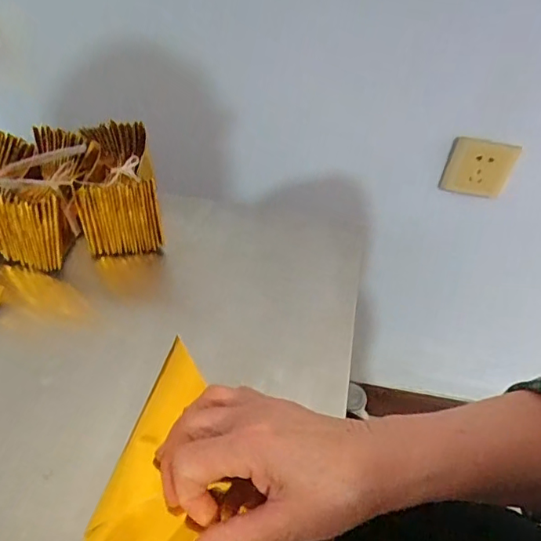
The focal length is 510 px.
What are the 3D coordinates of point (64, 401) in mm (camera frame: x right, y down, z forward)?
(-146, 93, 363)

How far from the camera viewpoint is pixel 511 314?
0.885m

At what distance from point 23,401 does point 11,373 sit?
0.028 meters

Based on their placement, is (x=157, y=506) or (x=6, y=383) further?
(x=6, y=383)

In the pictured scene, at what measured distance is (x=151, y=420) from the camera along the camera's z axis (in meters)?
0.344

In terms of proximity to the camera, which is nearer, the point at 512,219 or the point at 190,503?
the point at 190,503

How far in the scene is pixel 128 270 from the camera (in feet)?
1.502

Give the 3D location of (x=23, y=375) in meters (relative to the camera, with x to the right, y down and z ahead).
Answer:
(-0.181, 0.077, 0.376)

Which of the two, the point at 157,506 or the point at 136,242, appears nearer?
the point at 157,506

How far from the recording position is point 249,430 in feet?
0.934

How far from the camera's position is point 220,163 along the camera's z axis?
0.840 metres

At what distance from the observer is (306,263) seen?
0.457m

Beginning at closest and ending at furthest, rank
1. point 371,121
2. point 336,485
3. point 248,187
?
point 336,485
point 371,121
point 248,187

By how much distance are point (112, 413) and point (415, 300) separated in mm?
658

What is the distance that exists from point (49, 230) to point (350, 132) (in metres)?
0.424

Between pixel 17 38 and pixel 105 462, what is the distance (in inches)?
24.91

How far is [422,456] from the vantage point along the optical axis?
0.933 feet

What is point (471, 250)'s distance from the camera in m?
0.825

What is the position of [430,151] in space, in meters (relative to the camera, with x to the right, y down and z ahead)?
(0.215, -0.159, 0.687)

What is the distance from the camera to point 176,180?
0.898 metres

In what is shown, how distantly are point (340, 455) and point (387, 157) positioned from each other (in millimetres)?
530

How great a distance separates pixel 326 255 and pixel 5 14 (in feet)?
1.857

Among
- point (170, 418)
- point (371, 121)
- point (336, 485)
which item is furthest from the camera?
point (371, 121)
